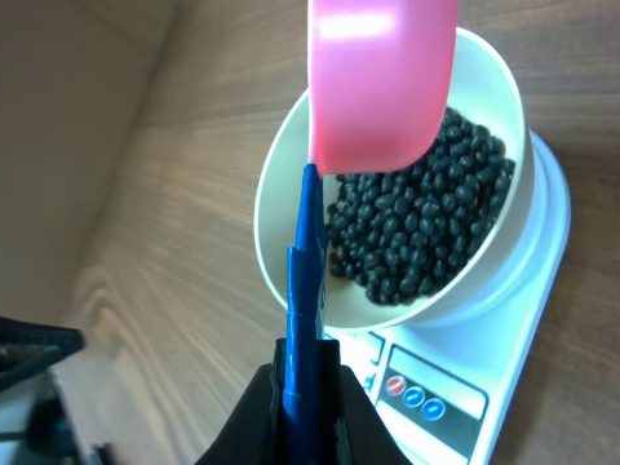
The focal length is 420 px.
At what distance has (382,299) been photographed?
0.251 metres

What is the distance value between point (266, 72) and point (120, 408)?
48.7cm

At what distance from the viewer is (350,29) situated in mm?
98

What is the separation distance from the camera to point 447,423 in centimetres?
23.6

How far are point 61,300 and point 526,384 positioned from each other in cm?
88.4

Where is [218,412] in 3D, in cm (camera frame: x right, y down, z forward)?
(-9.0, 17.9, 41.4)

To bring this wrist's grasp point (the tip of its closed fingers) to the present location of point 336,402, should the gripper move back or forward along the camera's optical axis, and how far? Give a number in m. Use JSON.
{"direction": "back", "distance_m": 0.018}

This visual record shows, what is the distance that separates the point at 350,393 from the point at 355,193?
0.202 meters

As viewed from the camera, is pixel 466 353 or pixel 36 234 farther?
pixel 36 234

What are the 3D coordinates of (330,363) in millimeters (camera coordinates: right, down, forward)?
(4, 26, 82)

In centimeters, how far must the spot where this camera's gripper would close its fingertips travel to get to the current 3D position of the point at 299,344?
2.5

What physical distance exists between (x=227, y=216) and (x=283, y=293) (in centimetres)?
27.5

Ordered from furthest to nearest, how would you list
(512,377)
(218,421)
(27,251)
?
1. (27,251)
2. (218,421)
3. (512,377)

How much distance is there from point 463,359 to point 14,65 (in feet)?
2.737

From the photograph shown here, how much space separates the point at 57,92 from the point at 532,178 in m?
0.830

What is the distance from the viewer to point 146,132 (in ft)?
2.566

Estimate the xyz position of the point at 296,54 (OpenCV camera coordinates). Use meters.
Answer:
(-0.016, -0.206, 0.484)

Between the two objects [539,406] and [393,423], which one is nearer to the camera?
[539,406]

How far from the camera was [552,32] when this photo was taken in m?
0.273

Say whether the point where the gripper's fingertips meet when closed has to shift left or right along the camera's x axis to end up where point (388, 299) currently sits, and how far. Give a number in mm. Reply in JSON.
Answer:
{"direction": "right", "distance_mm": 47}

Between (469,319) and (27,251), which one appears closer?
(469,319)

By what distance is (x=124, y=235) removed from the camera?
2.367 ft

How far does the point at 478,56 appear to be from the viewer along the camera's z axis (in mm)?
195

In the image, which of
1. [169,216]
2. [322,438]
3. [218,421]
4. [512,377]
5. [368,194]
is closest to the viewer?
[322,438]

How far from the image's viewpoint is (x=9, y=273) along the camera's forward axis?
779 millimetres

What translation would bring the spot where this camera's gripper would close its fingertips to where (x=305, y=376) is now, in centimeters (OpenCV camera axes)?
(0.0, -0.9, -2.1)

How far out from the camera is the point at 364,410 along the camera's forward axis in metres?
0.071
